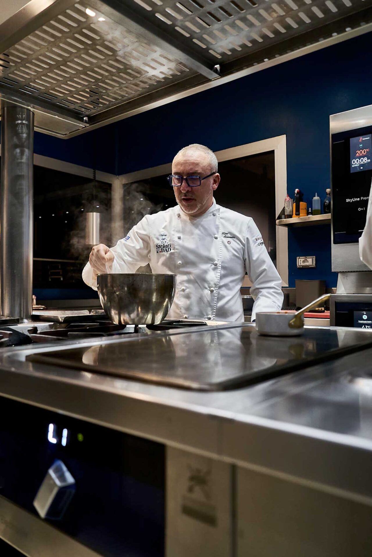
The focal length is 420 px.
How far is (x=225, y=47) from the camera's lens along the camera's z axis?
3.93ft

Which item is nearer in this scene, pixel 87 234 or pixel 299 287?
pixel 299 287

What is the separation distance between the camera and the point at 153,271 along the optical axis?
2.28m

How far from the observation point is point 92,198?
5074mm

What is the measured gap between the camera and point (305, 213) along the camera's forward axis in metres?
3.36

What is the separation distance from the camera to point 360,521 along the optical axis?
0.32m

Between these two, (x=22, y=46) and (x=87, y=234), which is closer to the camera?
(x=22, y=46)

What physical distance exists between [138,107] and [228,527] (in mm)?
1511

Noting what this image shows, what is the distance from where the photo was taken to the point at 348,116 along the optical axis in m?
2.62

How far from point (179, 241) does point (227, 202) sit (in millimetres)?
2212

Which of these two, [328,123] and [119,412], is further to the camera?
[328,123]

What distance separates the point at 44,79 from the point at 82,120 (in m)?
0.34

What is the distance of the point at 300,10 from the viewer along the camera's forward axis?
1017 mm

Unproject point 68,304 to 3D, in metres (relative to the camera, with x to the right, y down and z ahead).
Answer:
(-1.26, 0.28, 4.55)

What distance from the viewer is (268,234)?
3.87 metres

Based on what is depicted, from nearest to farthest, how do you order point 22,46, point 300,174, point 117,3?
point 117,3, point 22,46, point 300,174

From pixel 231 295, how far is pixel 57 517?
1.61 meters

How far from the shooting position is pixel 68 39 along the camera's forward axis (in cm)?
113

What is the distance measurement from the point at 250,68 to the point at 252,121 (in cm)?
283

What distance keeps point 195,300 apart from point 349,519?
1.69m

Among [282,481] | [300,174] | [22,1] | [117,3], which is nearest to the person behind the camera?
[282,481]

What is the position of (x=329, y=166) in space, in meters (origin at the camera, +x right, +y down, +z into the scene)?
(1.16, -0.90, 3.43)

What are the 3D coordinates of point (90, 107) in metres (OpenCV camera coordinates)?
(-0.37, -0.66, 1.63)
